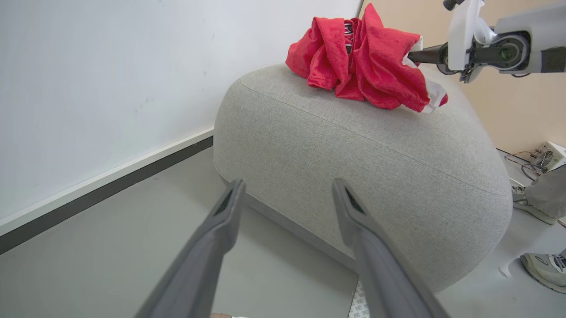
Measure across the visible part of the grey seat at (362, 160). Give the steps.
Physical span: about 52.0 cm
Endpoints: (216, 118), (511, 203)
Span in the image = sqrt((511 - 216)^2 + (203 - 118)^2) = 307 px
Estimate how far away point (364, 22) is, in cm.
34.5
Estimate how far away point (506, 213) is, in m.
0.294
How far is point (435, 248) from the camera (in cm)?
32.0
